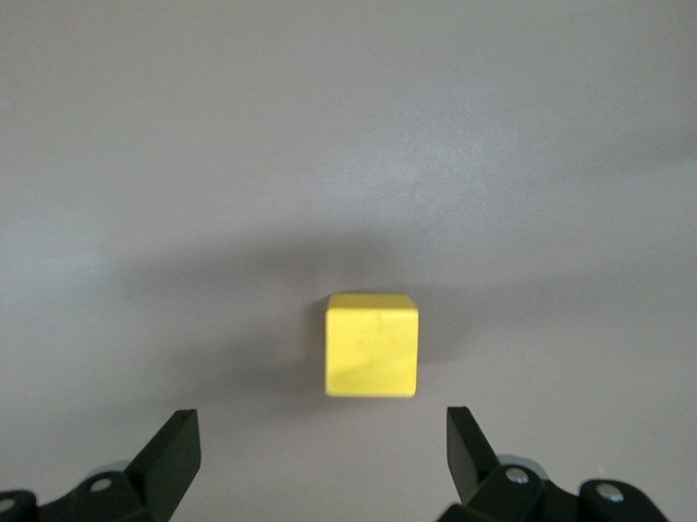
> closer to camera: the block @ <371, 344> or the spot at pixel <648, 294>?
The block @ <371, 344>
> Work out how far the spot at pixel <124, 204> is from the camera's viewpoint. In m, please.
Around 0.269 metres
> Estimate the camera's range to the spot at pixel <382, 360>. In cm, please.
Around 23.1 centimetres
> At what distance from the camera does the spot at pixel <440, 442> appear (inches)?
Around 11.2 inches
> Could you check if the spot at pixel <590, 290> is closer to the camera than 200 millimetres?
No
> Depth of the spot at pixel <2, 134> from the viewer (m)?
Around 0.264 metres
